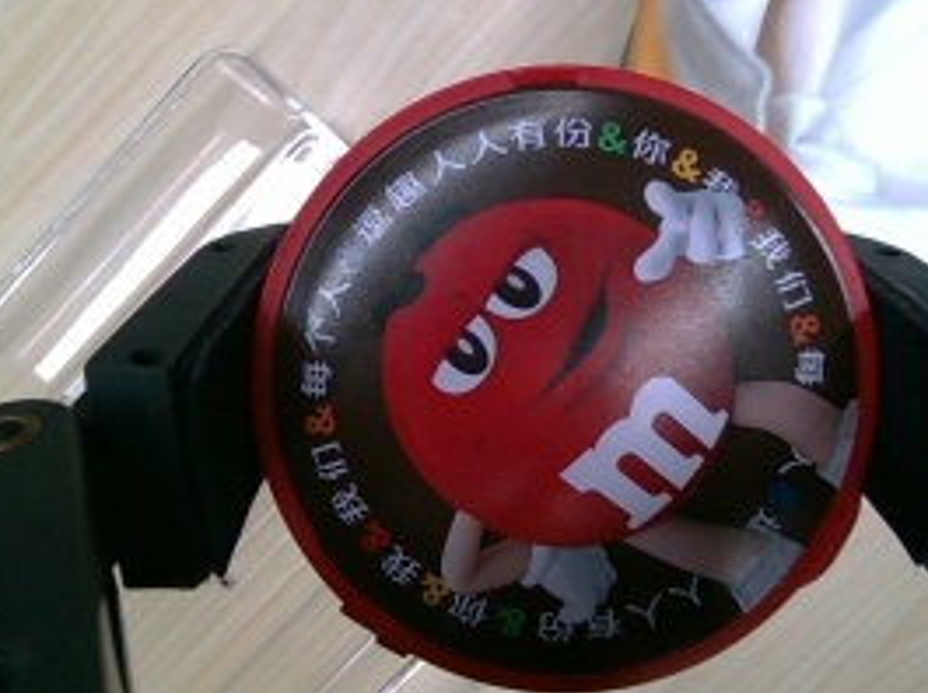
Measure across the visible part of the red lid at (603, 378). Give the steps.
True size ≈ 6.5 cm
Endpoints: (257, 378), (873, 378)
Size in the image = 873 − 257 = 616 px
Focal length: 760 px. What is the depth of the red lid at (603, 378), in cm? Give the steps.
Distance = focal length × true size / size in the image = 760 × 6.5 / 616 = 8.0 cm
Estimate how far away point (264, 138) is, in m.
0.28
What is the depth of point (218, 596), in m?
0.28
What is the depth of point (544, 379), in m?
0.08
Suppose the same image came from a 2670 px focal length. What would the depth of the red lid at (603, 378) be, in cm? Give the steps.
Distance = focal length × true size / size in the image = 2670 × 6.5 / 616 = 28.2 cm
